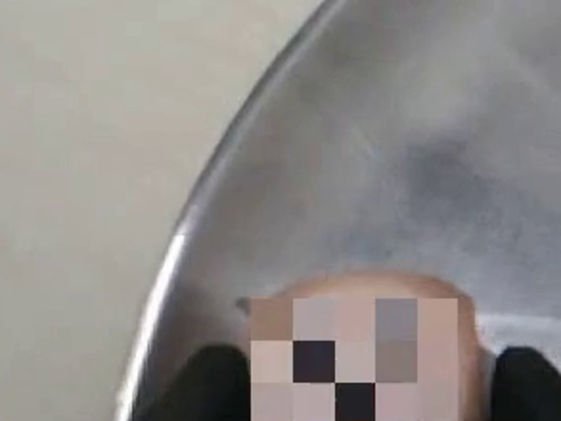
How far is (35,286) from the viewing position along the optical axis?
170mm

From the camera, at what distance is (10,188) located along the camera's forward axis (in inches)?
7.09

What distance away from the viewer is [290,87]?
16.1 cm

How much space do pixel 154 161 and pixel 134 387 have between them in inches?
1.76

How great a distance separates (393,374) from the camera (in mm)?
112

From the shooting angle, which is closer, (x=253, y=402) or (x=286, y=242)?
(x=253, y=402)

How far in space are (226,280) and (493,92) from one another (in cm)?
5.4

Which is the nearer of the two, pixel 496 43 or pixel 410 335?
pixel 410 335

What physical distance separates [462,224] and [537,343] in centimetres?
2.2

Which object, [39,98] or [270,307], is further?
[39,98]

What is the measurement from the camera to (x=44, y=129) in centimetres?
18.4

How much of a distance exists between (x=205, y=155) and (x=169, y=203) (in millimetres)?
11

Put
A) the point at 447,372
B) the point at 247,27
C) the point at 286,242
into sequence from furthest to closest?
the point at 247,27 > the point at 286,242 > the point at 447,372

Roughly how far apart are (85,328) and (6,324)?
0.01 m

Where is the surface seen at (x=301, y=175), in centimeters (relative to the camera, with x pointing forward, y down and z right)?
(15.6, -0.6, 0.4)

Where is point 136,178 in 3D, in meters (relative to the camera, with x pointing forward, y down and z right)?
(0.174, -0.006, -0.026)

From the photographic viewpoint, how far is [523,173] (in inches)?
5.89

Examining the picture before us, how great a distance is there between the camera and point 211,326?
0.15 meters

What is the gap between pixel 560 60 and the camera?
0.507ft

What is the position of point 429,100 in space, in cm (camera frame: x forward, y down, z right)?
(15.6, -1.8, 2.5)

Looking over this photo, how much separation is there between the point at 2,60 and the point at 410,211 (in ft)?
0.30

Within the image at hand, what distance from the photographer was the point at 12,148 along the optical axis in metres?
0.18

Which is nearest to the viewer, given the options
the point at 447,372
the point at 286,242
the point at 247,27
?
the point at 447,372
